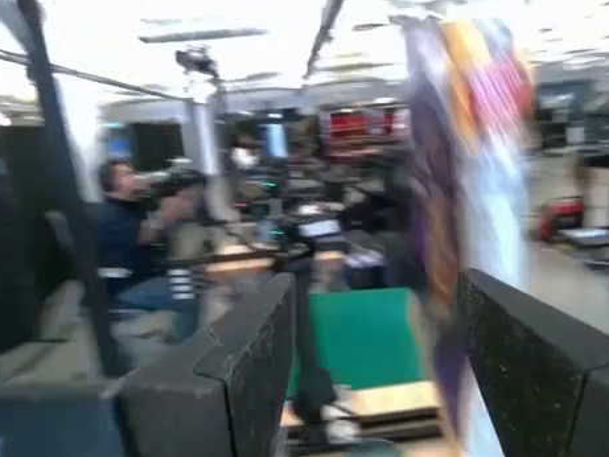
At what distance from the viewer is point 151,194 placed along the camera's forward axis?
2.945 m

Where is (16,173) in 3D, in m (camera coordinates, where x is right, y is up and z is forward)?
(-2.132, 0.408, 3.285)

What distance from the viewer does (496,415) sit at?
0.084m

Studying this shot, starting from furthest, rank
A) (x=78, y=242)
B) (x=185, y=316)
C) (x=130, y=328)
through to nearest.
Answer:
(x=130, y=328)
(x=185, y=316)
(x=78, y=242)

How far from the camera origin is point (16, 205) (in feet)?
10.680

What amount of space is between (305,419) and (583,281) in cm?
348.2

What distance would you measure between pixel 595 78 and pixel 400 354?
148.02 inches

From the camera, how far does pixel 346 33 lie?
14.547ft

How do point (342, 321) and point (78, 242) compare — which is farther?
point (342, 321)

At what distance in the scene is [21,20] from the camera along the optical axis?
2.353 feet

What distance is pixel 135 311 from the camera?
295.3 centimetres

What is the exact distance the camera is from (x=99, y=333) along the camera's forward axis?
2.639 ft

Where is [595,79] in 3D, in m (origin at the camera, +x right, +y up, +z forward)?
(2.903, 1.485, 4.075)

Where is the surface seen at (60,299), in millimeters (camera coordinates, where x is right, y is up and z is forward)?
(-1935, -561, 3511)

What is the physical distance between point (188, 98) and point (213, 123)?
353 mm

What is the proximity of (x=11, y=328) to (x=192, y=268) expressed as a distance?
173.9 centimetres

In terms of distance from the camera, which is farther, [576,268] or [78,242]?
[576,268]

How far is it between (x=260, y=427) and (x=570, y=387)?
0.052m

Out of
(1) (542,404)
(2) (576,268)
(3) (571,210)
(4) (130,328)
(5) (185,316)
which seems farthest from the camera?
(3) (571,210)

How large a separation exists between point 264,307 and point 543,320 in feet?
0.171

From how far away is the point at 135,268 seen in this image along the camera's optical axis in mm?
2937

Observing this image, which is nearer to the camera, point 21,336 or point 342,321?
point 342,321

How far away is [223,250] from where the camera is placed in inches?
104.06
